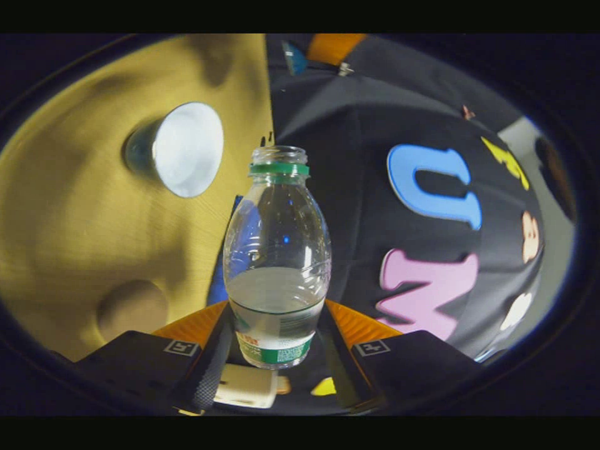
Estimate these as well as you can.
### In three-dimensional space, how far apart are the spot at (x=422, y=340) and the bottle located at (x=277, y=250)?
0.092 meters

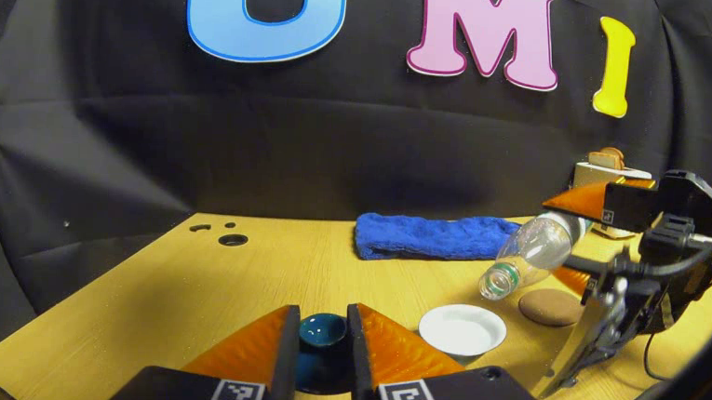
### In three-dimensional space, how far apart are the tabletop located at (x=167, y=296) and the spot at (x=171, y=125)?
0.368 meters

